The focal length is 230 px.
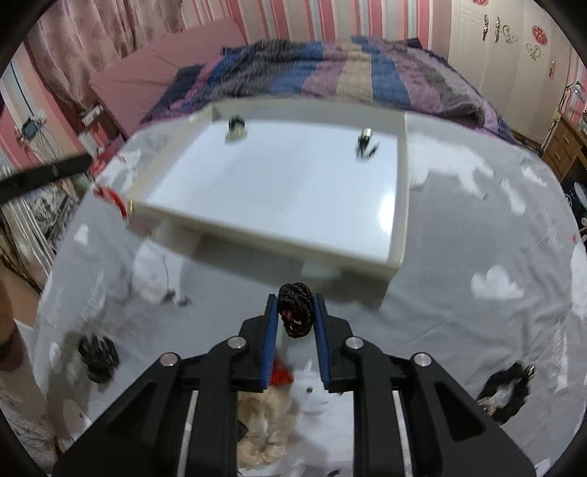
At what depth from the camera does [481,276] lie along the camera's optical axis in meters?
0.165

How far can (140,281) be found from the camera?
8.37 inches

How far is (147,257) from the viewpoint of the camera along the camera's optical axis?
0.750ft

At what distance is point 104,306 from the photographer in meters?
0.201

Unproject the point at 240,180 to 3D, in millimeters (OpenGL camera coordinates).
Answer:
(-65, 74, -265)

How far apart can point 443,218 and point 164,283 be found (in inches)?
12.02

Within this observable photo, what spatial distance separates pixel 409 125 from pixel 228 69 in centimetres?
145.9

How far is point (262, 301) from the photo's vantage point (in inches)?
7.38

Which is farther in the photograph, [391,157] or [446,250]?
[391,157]

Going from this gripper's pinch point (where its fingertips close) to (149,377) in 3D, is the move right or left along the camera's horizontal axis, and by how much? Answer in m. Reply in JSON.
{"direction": "left", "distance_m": 0.045}

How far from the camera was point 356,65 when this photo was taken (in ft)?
3.256

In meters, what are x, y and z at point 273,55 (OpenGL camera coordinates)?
(-0.144, 1.295, -1.184)

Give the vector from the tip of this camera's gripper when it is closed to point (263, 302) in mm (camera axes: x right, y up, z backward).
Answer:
(-27, -15, -58)

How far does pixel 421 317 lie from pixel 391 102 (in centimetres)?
91.7

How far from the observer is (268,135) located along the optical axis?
305 millimetres

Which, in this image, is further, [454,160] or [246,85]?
[246,85]

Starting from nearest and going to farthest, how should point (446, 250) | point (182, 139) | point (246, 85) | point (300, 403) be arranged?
point (300, 403) < point (446, 250) < point (182, 139) < point (246, 85)

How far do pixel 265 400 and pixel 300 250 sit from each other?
0.394ft

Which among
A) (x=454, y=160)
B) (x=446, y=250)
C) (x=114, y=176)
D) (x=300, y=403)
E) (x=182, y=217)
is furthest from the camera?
(x=114, y=176)

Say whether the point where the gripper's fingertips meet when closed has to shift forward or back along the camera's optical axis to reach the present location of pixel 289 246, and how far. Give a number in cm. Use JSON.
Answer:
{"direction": "forward", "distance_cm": 5.5}

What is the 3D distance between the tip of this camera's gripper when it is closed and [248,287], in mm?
78

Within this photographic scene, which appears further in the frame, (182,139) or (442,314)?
(182,139)

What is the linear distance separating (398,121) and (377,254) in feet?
0.668

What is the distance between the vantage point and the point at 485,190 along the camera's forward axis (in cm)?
21.0

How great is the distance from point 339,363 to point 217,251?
0.182 m

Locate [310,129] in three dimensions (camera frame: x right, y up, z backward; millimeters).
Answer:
(25, 163, -301)

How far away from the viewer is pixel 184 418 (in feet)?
0.161
